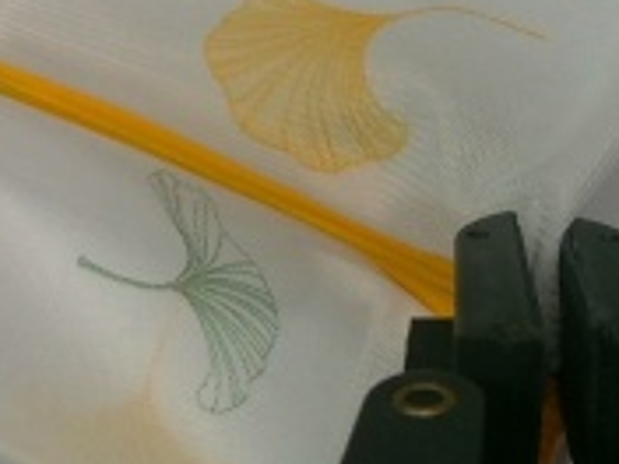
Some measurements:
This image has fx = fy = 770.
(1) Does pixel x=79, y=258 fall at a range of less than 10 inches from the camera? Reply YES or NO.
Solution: YES
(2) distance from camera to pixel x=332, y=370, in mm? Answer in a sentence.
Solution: From where the picture was taken, pixel x=332, y=370 is about 170 millimetres away.
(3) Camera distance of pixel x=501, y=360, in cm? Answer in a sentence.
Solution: The z-distance from the camera to pixel x=501, y=360 is 7.6 centimetres.
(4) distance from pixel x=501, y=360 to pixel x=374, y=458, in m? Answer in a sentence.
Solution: The direct distance between pixel x=501, y=360 and pixel x=374, y=458 works out to 0.019 metres.
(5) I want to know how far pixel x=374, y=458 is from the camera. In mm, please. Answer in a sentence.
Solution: The camera is separated from pixel x=374, y=458 by 65 millimetres.
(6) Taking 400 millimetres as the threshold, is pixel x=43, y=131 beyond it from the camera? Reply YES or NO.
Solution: NO
